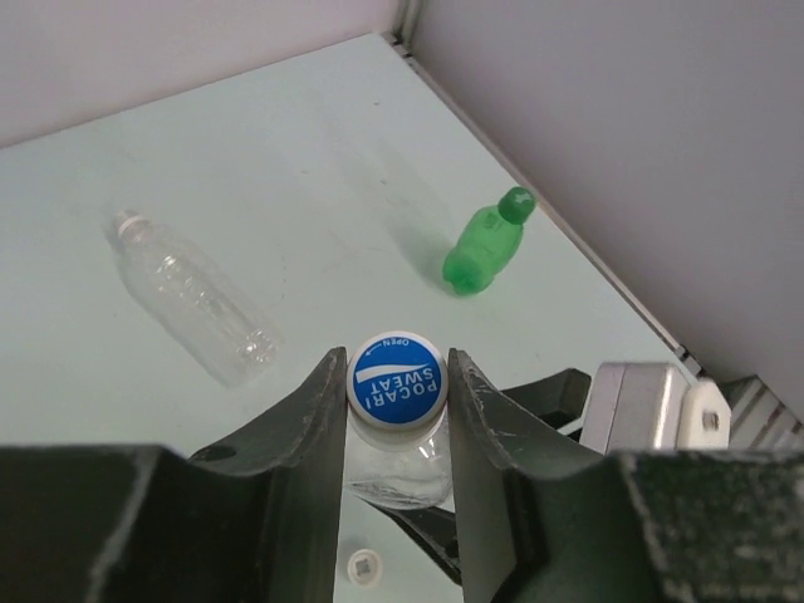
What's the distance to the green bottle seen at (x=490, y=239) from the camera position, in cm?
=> It's roughly 49.7 cm from the lens.
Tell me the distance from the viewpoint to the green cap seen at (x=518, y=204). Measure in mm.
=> Approximately 455 mm.
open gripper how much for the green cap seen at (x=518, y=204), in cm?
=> 3.4 cm or so.
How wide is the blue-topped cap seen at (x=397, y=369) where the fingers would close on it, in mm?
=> About 25 mm.
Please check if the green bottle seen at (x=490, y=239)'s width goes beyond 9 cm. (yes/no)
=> no
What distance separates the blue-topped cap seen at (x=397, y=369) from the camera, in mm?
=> Around 123 mm.
